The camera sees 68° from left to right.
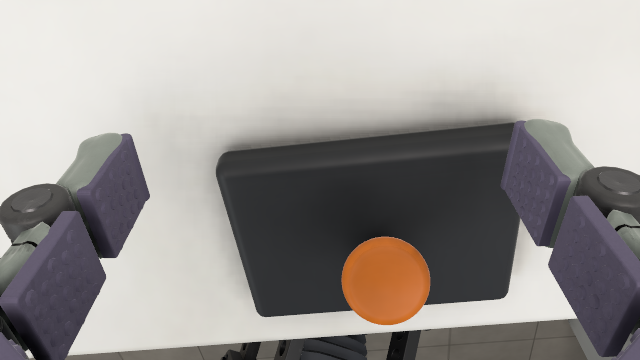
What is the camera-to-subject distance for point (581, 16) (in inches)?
6.33

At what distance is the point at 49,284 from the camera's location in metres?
0.094

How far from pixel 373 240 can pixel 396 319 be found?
0.025 m

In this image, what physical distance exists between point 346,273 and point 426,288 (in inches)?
0.99

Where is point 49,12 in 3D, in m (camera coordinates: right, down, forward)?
(-0.091, -0.056, 0.160)

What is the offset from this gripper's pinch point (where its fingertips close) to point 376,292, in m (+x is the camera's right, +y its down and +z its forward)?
(0.017, 0.042, 0.009)

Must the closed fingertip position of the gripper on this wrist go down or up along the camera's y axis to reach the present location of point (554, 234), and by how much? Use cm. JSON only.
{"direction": "down", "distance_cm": 2.0}

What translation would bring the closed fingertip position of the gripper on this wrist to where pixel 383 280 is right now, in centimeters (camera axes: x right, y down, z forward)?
(1.9, 3.8, 0.9)

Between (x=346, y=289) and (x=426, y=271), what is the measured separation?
2.6cm

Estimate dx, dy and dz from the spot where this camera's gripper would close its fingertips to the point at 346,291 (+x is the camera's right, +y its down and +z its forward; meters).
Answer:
(0.007, 0.042, 0.010)

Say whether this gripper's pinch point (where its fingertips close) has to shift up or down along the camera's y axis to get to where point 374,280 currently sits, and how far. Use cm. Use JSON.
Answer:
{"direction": "down", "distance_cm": 3.8}

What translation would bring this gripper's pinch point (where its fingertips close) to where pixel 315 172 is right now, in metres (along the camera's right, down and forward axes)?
(-0.003, 0.004, 0.039)

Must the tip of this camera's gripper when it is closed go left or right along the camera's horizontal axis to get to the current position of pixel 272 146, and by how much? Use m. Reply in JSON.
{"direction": "left", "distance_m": 0.020}

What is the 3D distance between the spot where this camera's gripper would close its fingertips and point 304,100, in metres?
0.046

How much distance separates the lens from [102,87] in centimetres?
17.6

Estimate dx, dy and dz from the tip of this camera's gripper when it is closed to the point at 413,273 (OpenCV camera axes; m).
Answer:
(0.028, 0.035, 0.008)

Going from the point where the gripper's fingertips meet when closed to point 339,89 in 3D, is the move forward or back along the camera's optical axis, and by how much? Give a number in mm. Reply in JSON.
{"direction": "forward", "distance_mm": 37}

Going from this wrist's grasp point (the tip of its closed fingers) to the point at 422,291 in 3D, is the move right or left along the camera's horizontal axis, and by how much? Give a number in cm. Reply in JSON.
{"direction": "right", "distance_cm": 3.1}

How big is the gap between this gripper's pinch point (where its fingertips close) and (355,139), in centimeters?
4.7

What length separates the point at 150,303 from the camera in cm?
24.7
